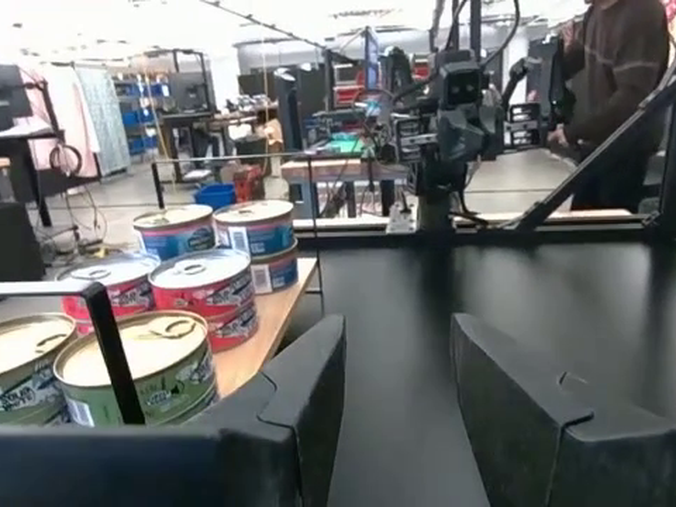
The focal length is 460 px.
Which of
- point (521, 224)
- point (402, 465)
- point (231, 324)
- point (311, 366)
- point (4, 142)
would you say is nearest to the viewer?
point (311, 366)

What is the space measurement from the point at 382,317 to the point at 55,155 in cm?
489.5

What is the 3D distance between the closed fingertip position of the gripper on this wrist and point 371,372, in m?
0.33

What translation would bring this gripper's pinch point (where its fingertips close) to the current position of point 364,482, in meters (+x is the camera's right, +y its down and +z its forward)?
(0.002, 0.133, 0.193)

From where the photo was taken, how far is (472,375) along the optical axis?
8.8 centimetres

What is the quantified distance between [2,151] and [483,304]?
15.751 feet

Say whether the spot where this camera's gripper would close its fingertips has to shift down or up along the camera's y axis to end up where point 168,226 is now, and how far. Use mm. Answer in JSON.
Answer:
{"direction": "up", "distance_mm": 50}

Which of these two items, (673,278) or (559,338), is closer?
(559,338)

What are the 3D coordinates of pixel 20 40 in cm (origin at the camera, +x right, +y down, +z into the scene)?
(-276.8, -186.4, 411.7)

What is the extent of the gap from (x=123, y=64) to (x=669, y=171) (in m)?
4.66

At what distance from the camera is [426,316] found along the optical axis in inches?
20.22

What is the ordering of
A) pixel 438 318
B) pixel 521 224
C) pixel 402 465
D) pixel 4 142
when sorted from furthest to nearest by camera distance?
pixel 4 142, pixel 521 224, pixel 438 318, pixel 402 465

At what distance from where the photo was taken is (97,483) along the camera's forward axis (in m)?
0.04

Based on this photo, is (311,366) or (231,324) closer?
(311,366)

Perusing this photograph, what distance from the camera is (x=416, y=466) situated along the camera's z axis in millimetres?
309

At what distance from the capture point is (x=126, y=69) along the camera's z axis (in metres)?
4.28

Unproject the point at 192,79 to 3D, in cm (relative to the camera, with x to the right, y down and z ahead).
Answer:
(-131.5, -157.7, 421.0)

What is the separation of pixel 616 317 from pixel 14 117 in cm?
517.4

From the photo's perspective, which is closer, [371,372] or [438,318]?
[371,372]

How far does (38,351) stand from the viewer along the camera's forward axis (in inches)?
11.48

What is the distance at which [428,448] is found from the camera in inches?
12.72

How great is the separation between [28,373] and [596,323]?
48.5 cm

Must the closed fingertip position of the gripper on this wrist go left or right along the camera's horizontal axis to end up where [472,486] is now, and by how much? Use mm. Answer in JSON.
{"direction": "right", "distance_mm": 71}

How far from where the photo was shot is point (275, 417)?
0.198ft

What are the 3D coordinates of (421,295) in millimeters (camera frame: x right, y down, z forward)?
(105, 52, 562)

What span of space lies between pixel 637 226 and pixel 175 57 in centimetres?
437.2

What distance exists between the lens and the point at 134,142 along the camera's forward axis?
4536mm
